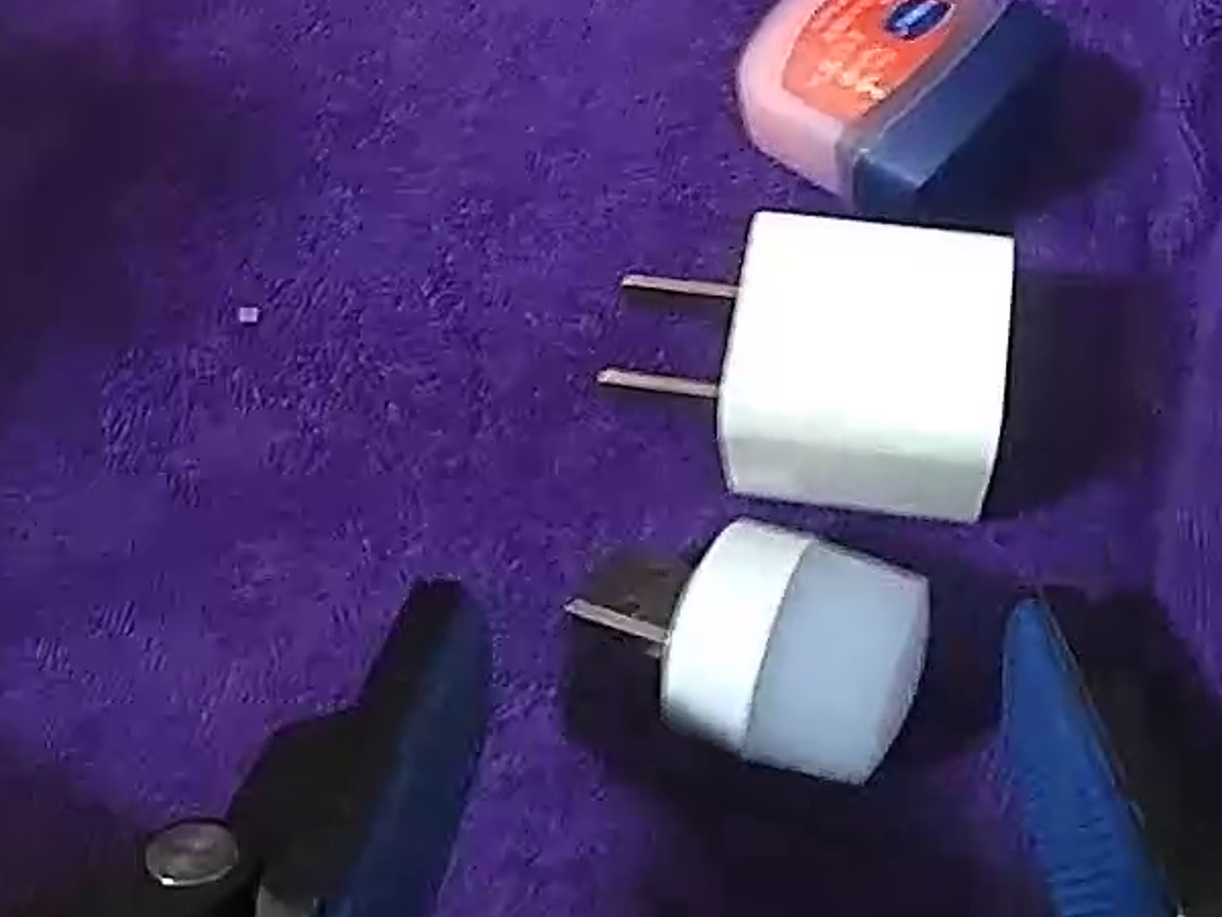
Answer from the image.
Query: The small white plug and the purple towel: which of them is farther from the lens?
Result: the purple towel
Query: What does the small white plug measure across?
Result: approx. 0.022 m
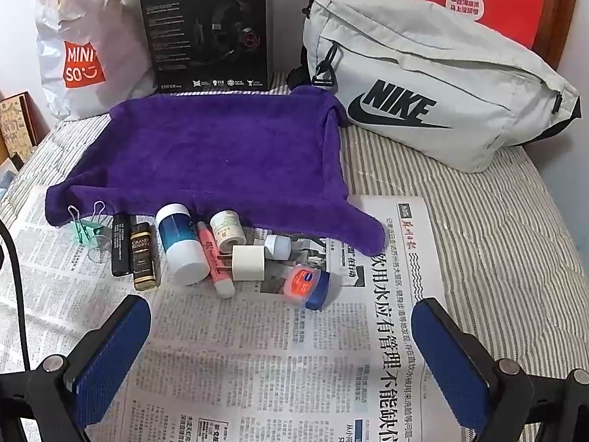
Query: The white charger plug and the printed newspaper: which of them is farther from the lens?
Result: the white charger plug
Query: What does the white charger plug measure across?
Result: approx. 0.028 m
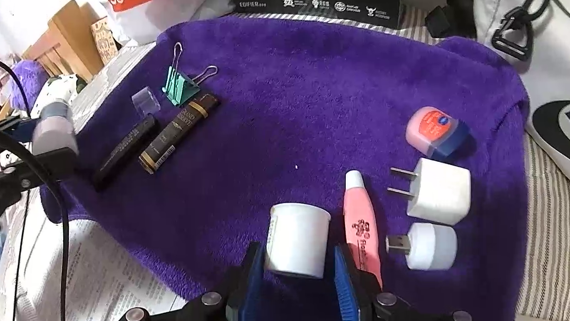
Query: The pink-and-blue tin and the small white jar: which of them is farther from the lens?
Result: the pink-and-blue tin
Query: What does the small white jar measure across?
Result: approx. 0.027 m
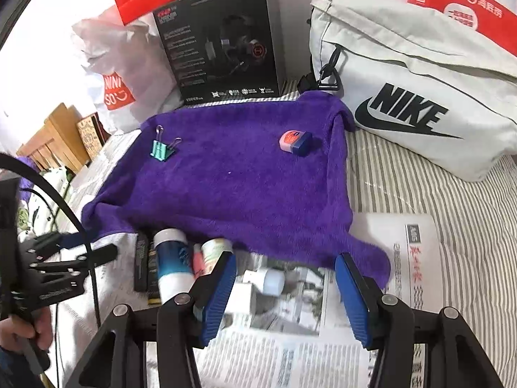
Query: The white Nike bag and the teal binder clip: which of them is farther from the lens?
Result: the teal binder clip
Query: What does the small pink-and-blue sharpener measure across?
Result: approx. 0.041 m
